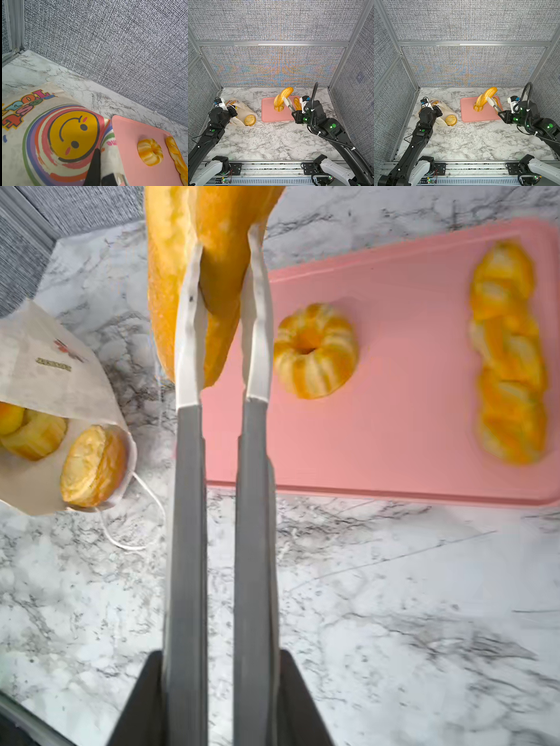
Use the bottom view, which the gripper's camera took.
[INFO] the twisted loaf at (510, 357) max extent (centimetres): 19.8
